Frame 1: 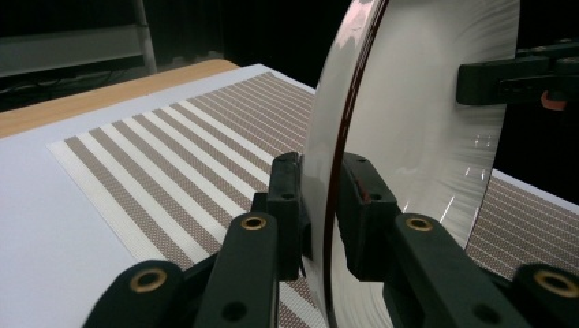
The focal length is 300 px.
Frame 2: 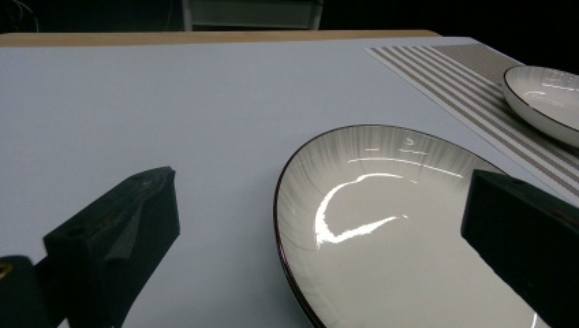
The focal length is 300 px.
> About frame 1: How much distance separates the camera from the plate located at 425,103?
roughly 173 millimetres
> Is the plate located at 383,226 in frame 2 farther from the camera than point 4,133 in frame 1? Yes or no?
no
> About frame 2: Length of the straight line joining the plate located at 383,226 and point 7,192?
roughly 247 millimetres
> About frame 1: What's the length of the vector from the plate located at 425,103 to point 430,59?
roughly 25 millimetres
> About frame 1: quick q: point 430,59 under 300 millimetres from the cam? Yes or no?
yes
